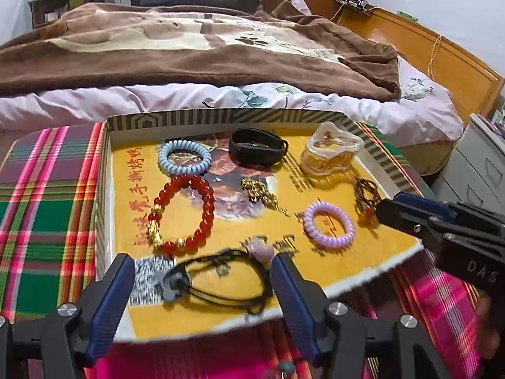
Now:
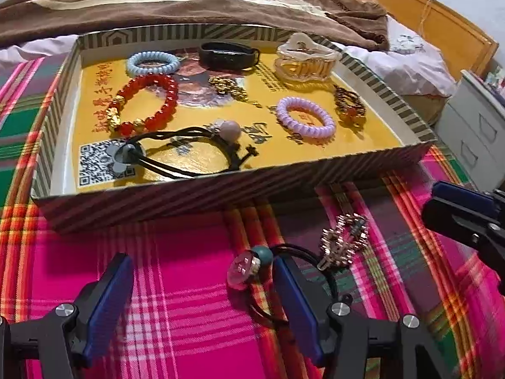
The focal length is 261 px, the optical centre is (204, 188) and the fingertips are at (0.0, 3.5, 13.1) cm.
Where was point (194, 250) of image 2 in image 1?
[232, 365]
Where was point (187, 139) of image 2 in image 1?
[226, 259]
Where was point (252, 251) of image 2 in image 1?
[279, 368]
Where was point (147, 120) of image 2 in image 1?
[188, 240]
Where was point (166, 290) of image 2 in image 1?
out of view
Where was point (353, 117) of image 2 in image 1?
[371, 217]
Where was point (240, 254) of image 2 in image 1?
[272, 370]
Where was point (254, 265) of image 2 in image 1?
out of view
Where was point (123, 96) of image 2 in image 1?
[161, 204]
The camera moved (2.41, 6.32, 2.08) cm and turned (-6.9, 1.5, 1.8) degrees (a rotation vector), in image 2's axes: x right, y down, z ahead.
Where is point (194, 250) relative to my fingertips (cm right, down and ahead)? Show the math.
Same point in image 1: (232, 365)
Lens distortion: too large to triangulate
Depth by eye ≈ 13.1 cm
Right of the camera = (x − centre x) × depth ÷ focal length = (194 − 204) × 13.1 ÷ 261 = -0.5 cm
Down from the camera = (y − centre y) × depth ÷ focal length = (250 − 188) × 13.1 ÷ 261 = 3.1 cm
Offset = (right, down, depth) − fingertips = (-0.5, 3.1, 13.1) − (0.0, 3.5, 13.1) = (-0.5, -0.4, 0.0) cm
Between the fingers? yes
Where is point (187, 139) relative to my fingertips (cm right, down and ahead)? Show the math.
Same point in image 1: (226, 259)
Lens distortion: small
With the camera's turn undone = (226, 259) rotated by (6.9, -1.5, -1.8) degrees = (220, 225)
Shift in y = 225 − 139 = 86 px
Pixels from centre = 225 − 188 = 37 px
Depth = (focal length × move down − pixels from centre × move ahead) ÷ shift = (261 × 6.32 − 37 × 2.08) ÷ 86 = (1649.52 − 76.96) ÷ 86 = 1572.56 ÷ 86 = 18.3 cm
Right of the camera = (x − centre x) × depth ÷ focal length = (187 − 204) × 18.3 ÷ 261 = -1.2 cm
Down from the camera = (y − centre y) × depth ÷ focal length = (139 − 188) × 18.3 ÷ 261 = -3.4 cm
Offset = (right, down, depth) − fingertips = (-1.2, -3.4, 18.3) − (0.0, 3.5, 13.1) = (-1.2, -6.9, 5.2) cm
Between the fingers? no
